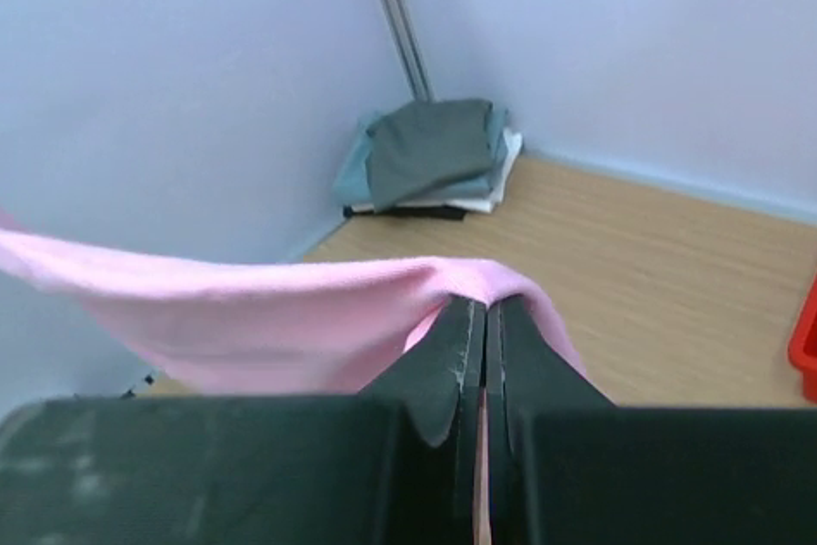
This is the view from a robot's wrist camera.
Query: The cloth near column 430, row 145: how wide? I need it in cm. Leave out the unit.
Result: 18.8
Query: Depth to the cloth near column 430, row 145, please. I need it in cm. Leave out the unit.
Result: 100.9
